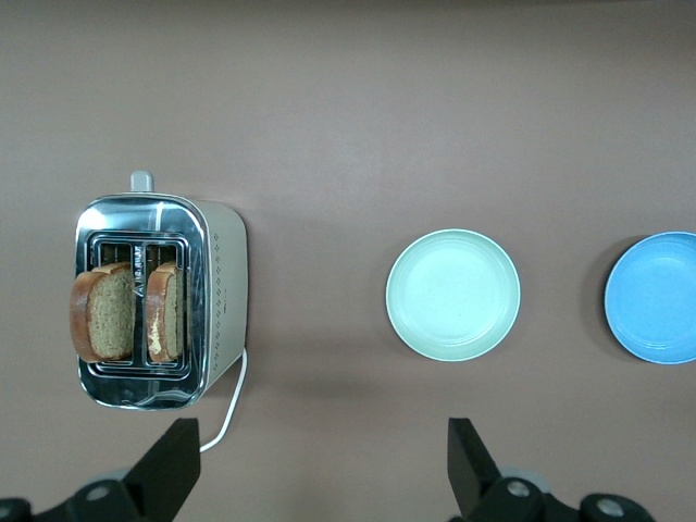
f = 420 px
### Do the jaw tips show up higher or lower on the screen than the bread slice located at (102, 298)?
Lower

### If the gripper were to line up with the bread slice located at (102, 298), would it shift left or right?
Left

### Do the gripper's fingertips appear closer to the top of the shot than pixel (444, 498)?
Yes

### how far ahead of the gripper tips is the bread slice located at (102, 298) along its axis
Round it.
Roughly 28 cm

